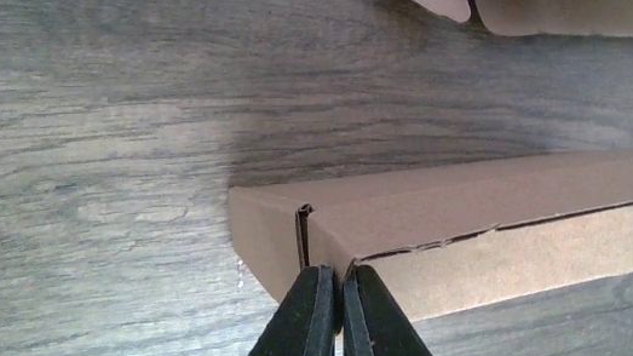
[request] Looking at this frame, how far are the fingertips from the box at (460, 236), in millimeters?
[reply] 27 mm
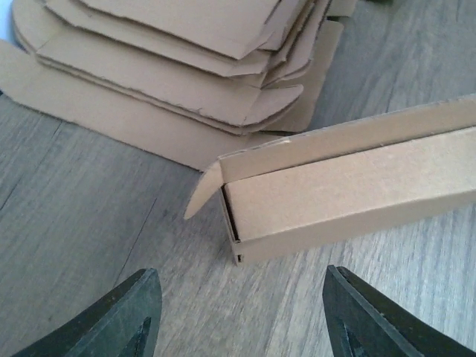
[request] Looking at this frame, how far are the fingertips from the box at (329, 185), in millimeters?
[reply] 68 mm
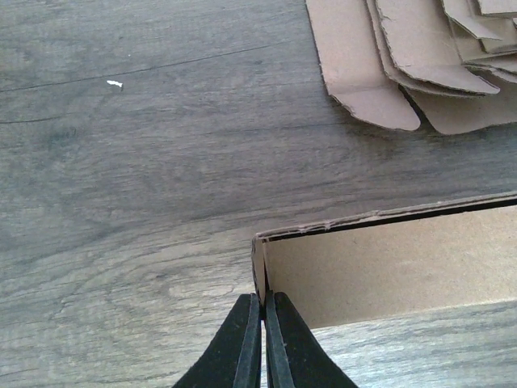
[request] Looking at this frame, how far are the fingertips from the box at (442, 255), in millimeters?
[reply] 58 mm
